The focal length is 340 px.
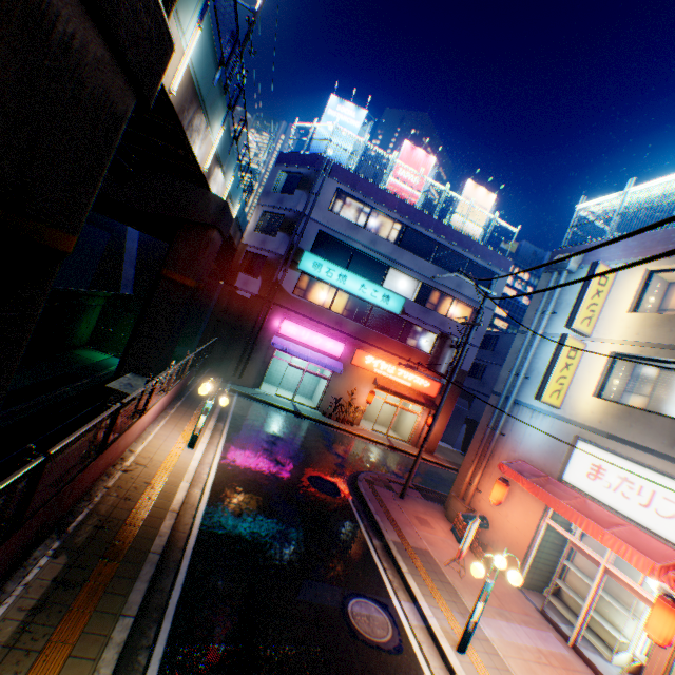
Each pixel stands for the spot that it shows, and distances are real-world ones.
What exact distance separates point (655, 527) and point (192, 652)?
35.7ft

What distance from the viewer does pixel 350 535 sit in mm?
10461

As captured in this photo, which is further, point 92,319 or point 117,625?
point 92,319

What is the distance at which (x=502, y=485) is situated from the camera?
1218 centimetres

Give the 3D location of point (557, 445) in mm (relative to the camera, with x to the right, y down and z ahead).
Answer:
(7544, 3709, 11578)

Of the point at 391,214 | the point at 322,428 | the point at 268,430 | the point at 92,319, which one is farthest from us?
the point at 92,319

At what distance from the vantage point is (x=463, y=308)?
2564 cm

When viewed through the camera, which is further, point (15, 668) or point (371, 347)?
point (371, 347)

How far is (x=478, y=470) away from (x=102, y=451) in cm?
1305

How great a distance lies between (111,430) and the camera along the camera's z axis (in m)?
7.09

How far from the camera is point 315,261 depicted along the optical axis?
2223cm

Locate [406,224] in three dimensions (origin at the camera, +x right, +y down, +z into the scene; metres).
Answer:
(4.80, -7.87, 23.44)

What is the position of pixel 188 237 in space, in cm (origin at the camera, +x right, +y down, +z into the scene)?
(-724, -484, 1638)

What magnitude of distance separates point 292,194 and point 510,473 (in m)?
20.5

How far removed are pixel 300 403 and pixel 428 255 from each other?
1411 cm

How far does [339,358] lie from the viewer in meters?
23.3

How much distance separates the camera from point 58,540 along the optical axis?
19.7 feet

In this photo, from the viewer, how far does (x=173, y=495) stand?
8.50m

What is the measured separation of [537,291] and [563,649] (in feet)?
34.9

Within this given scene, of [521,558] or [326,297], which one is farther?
[326,297]

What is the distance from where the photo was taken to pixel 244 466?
11914mm

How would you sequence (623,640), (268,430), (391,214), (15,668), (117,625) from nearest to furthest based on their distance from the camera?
(15,668), (117,625), (623,640), (268,430), (391,214)

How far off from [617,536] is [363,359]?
16.6 m
